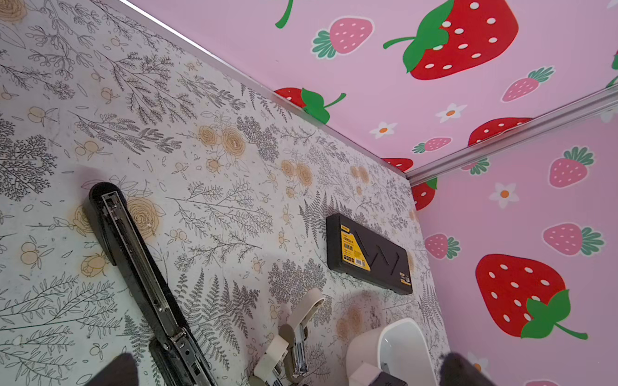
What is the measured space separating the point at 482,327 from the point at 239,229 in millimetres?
694

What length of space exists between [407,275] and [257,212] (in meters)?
0.379

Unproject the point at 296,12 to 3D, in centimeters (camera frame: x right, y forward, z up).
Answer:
(-2.0, 44.8, 24.4)

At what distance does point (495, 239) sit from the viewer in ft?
2.646

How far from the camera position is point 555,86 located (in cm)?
68.9

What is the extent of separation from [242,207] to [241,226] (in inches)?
0.99

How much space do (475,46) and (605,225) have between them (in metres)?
0.462

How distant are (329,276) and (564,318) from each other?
1.827 ft

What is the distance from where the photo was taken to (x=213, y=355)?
31.8cm

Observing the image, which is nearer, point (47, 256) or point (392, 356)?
point (47, 256)

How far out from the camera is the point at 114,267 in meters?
0.272

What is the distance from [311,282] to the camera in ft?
1.527

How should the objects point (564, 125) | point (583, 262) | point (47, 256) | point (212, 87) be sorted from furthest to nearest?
point (564, 125) → point (583, 262) → point (212, 87) → point (47, 256)

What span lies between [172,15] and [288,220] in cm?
31.7

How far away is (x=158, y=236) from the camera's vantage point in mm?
312

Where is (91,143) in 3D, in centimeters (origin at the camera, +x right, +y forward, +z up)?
(-21.2, 29.0, 4.5)

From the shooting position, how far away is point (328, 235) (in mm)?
527

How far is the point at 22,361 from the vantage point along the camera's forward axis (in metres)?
0.210

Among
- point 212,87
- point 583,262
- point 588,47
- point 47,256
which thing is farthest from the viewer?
point 583,262

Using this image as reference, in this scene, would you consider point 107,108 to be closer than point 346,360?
Yes

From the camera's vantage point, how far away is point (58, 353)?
0.226 m

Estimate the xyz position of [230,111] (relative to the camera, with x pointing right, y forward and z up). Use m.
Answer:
(-0.117, 0.449, 0.111)
